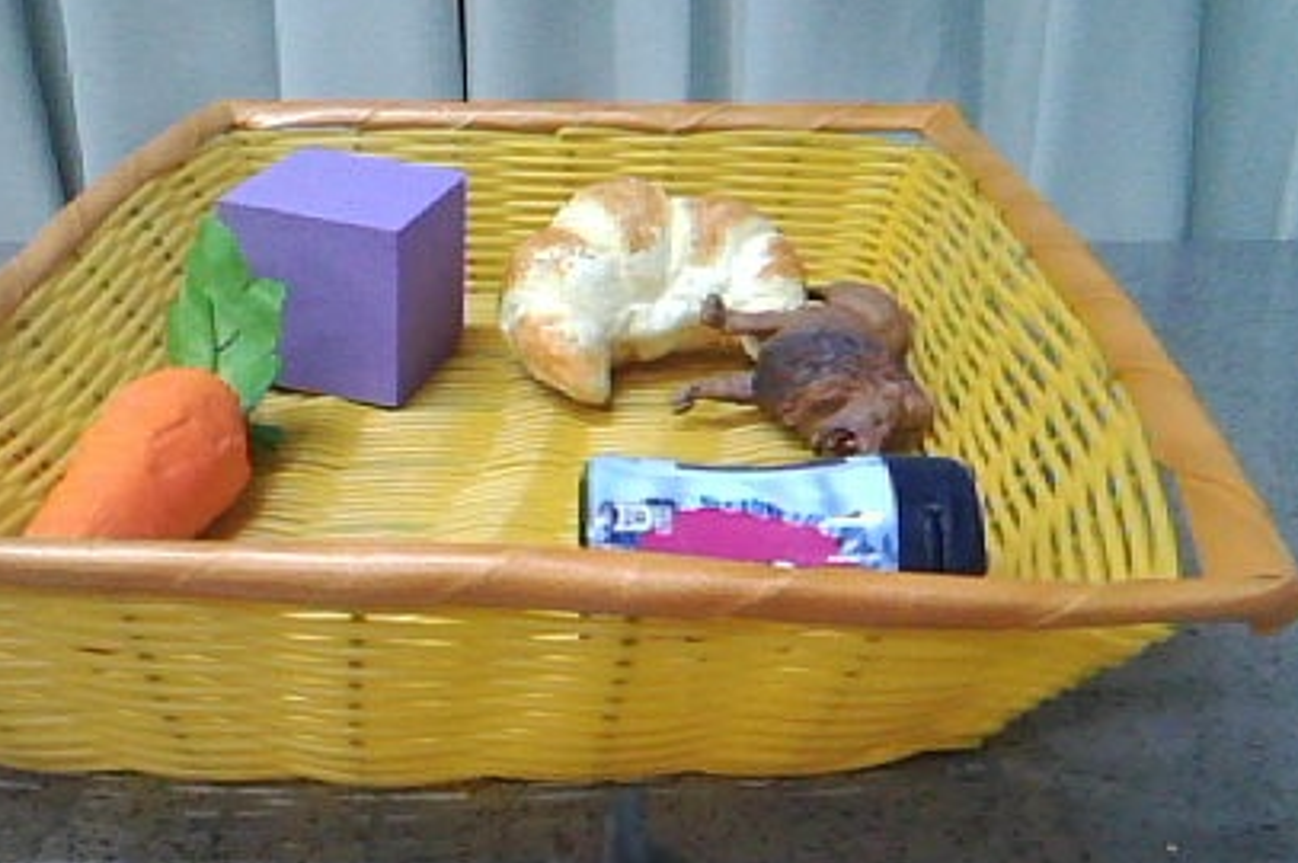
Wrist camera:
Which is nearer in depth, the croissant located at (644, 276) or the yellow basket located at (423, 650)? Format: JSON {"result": "yellow basket"}
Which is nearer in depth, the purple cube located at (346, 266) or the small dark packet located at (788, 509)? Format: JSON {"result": "small dark packet"}
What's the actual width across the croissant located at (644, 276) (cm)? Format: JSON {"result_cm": 6}
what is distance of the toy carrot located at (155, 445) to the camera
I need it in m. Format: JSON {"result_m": 0.38}
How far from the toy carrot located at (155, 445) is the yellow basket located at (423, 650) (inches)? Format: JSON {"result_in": 6}
